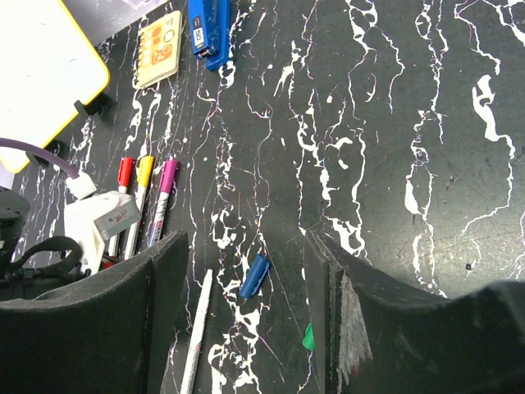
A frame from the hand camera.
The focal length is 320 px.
> From where this photo was taken, how far away is the blue pen cap?
[A] 192 millimeters
[B] 293 millimeters
[B]
> how much to nudge the hand left or right for the blue pen cap
Use millimetres.
6 millimeters to the right
> The red-capped pen @ (126, 164): nearer than 200 millimeters to the end effector's fingertips?
[A] No
[B] Yes
[A]
